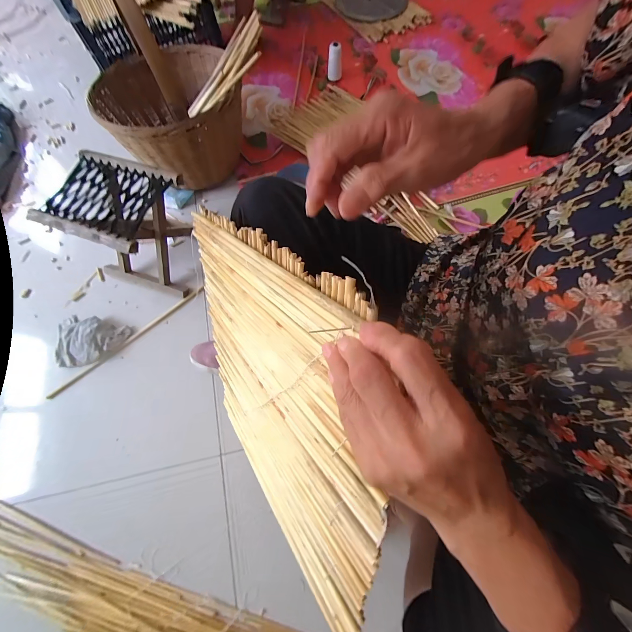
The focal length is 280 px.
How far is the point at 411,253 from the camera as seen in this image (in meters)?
0.465

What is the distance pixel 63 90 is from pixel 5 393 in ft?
3.816

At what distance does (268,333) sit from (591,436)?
11.26 inches

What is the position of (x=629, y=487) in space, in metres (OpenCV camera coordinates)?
(0.177, 0.097, 0.156)

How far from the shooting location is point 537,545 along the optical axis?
0.159 meters

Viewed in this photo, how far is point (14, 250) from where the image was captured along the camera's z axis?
851 millimetres

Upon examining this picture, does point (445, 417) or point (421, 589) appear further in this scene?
point (421, 589)

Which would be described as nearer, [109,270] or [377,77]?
[109,270]

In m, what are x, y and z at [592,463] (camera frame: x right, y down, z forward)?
(0.173, 0.092, 0.173)

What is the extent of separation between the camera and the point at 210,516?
2.088 ft

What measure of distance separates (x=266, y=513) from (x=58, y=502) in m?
0.492

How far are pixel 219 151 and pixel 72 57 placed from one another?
3.264 ft

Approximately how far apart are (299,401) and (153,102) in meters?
1.107

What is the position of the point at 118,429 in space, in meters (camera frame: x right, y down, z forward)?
(-0.498, 0.287, 0.698)

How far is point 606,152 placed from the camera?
161 mm

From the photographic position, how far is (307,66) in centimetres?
110.2

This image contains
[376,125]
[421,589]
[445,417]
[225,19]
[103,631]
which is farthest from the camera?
[225,19]

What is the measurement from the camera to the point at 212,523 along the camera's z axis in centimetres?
63.1

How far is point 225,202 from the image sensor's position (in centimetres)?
90.7

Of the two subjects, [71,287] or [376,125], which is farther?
[71,287]

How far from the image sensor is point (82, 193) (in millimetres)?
624

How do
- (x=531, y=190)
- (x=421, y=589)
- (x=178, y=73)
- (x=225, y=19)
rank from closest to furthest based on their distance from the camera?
(x=531, y=190) < (x=421, y=589) < (x=178, y=73) < (x=225, y=19)

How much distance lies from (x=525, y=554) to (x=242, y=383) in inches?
16.33
